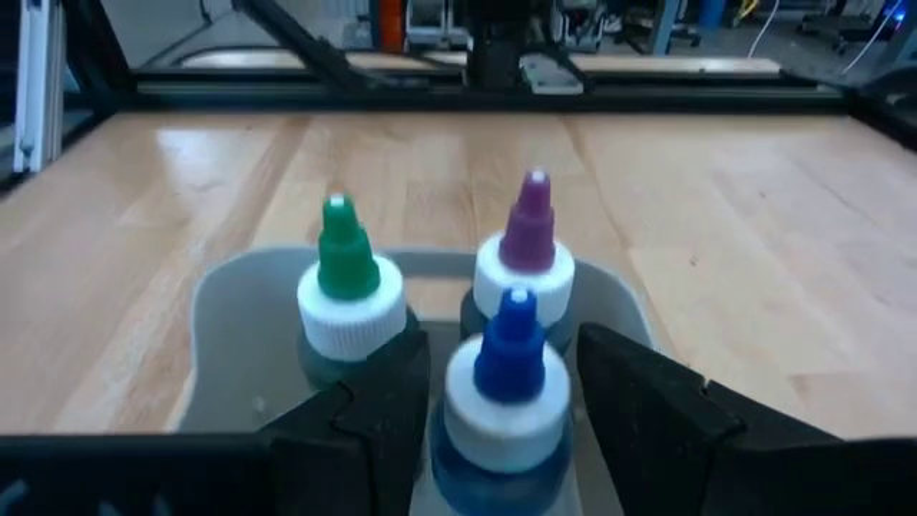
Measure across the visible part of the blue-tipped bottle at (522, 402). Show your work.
Physical size ≈ 2.6 cm
Endpoints: (440, 402), (569, 402)
Size in the image = 569 − 440 = 129 px
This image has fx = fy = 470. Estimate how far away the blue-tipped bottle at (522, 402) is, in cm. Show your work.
Depth = focal length × physical size / size in the image = 470 × 2.6 / 129 = 9.5 cm
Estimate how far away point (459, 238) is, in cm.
29.7
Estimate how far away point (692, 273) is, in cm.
27.7
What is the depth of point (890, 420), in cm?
20.4
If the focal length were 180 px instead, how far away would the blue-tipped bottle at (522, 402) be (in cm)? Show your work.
Depth = focal length × physical size / size in the image = 180 × 2.6 / 129 = 3.6 cm
